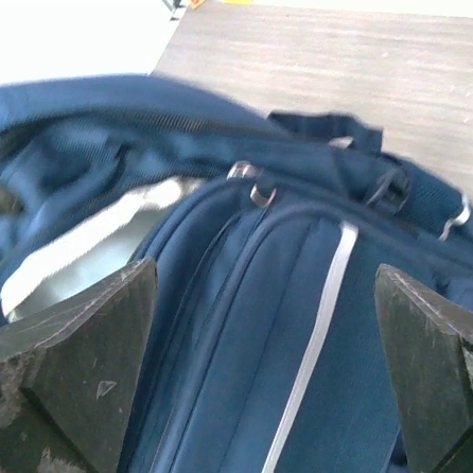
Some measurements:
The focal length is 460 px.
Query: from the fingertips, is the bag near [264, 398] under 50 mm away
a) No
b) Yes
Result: a
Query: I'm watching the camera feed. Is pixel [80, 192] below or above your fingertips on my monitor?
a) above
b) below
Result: a
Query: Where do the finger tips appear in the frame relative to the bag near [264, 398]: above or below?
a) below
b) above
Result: b
